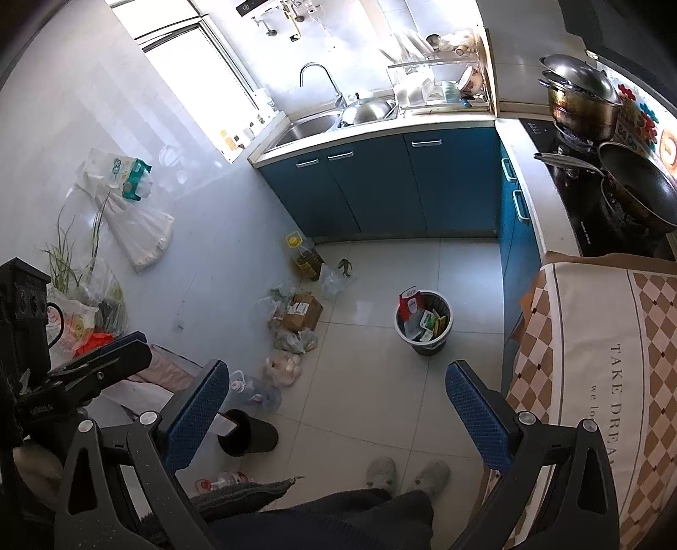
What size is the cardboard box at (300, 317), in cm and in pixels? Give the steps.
Real size ≈ 22.3 cm
Edge pixels: (294, 332), (311, 296)
Size in pixels = √((311 − 294)² + (332 − 296)²) = 40 px
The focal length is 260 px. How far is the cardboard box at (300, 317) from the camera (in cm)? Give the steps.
Distance = focal length × real size ÷ size in pixels = 260 × 22.3 ÷ 40 = 144.9 cm
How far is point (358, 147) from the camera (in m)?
1.073
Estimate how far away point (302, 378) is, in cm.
135.8
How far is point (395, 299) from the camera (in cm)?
139.8
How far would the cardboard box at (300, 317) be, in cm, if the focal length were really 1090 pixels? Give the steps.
Distance = focal length × real size ÷ size in pixels = 1090 × 22.3 ÷ 40 = 607.7 cm
